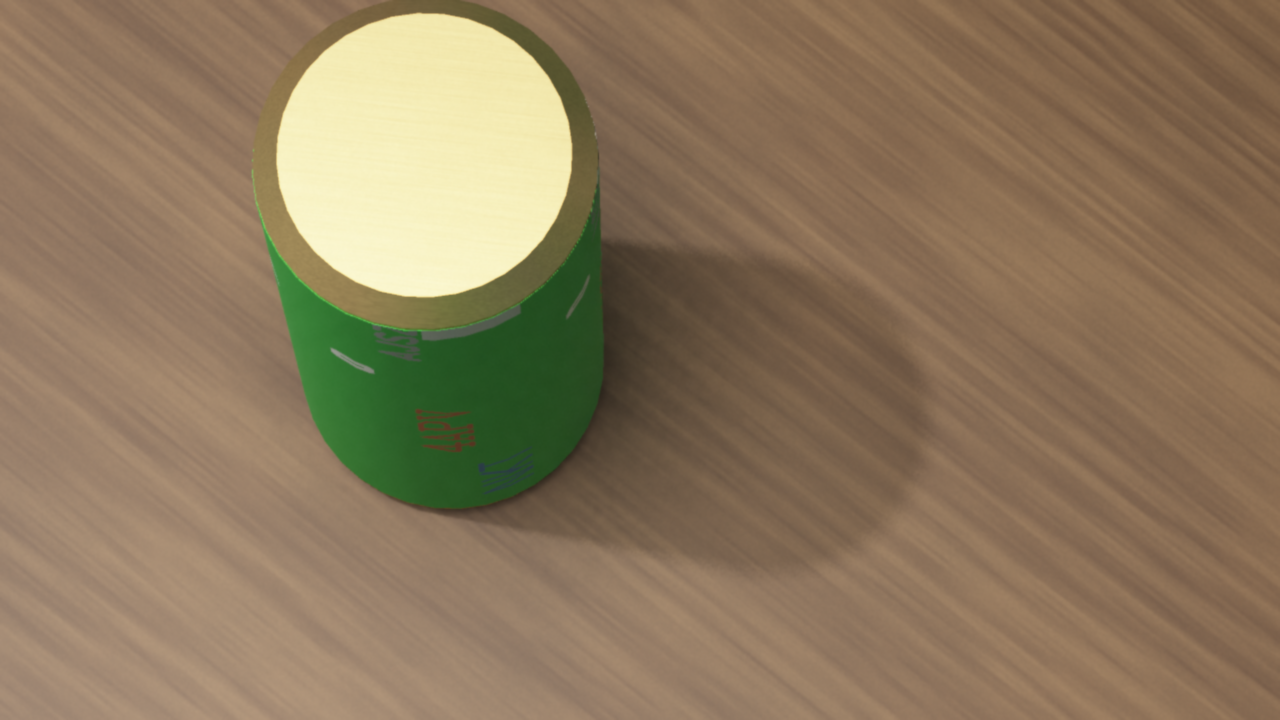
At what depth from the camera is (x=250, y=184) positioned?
0.946 metres

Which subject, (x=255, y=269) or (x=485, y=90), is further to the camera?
(x=255, y=269)

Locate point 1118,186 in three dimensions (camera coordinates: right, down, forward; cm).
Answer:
(8.5, -3.1, 94.6)

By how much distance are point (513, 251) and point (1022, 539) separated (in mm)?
160

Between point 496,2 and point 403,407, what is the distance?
12.2cm

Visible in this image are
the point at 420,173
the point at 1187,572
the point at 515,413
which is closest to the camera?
the point at 420,173

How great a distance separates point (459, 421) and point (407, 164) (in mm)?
70

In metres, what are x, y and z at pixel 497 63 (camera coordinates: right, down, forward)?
(-0.022, -0.045, 0.812)

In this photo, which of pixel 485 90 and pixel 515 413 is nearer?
pixel 485 90

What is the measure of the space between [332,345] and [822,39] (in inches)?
6.04

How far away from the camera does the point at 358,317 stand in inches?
31.77

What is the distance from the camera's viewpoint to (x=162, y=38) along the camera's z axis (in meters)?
0.953

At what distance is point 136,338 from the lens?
94.0 centimetres

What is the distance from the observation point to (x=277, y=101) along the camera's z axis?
0.812 metres

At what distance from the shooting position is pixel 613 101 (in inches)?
37.41

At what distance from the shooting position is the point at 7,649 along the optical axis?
0.926 metres

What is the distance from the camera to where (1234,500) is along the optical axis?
0.932 m
